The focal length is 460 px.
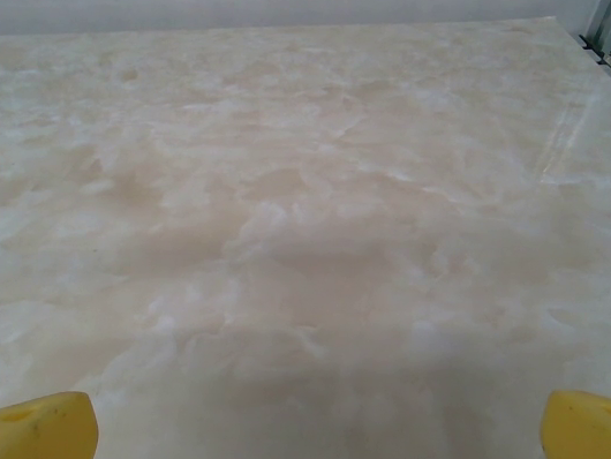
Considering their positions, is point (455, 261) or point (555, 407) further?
point (455, 261)

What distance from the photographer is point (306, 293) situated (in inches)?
8.24

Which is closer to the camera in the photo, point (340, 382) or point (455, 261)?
point (340, 382)

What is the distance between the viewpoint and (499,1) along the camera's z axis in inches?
16.40

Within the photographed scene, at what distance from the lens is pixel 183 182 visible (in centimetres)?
26.6

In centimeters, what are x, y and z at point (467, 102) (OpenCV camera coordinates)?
(11.5, -9.0, 32.1)

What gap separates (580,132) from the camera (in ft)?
0.962

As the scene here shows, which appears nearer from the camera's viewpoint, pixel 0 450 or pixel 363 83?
pixel 0 450

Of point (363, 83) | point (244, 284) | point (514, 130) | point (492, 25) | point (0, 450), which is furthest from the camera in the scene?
point (492, 25)

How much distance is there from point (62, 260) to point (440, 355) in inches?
7.33

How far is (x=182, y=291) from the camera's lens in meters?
0.212

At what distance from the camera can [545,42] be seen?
38.5cm

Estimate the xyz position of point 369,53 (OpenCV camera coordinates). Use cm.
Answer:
(5.3, -14.4, 37.5)

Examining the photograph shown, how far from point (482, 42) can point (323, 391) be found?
339 mm

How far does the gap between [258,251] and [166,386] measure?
0.077m

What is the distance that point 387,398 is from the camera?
17.4 centimetres

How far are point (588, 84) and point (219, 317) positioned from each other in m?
0.320

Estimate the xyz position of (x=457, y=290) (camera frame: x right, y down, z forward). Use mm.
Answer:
(71, 28, 209)

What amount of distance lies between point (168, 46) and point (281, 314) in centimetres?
28.9

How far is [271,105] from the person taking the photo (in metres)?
0.322

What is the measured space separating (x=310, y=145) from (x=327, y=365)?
0.494 feet

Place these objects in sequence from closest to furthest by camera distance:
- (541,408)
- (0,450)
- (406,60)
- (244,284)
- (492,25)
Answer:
(0,450), (541,408), (244,284), (406,60), (492,25)

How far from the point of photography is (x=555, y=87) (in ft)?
1.093
